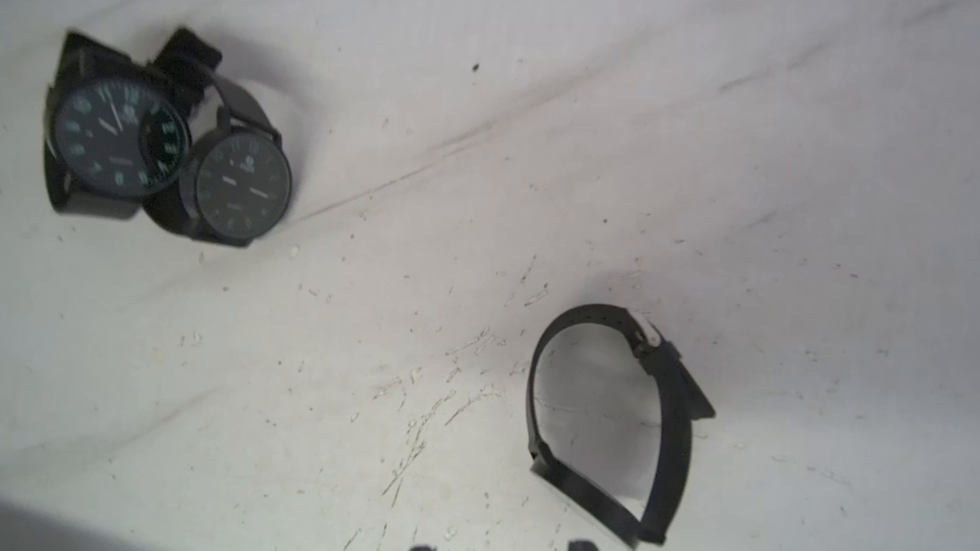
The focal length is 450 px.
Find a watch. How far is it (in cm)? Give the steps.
Pixel: (226, 203)
Edges: (204, 240), (253, 98)
Span in pixels = √((253 - 204)² + (240 - 98)²) = 150 px
Actual span ≈ 5.5 cm
Depth = focal length · actual span / span in pixels = 450 · 5.5 / 150 = 16.5 cm
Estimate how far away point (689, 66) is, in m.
0.185
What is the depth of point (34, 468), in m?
0.193
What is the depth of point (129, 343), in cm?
19.4
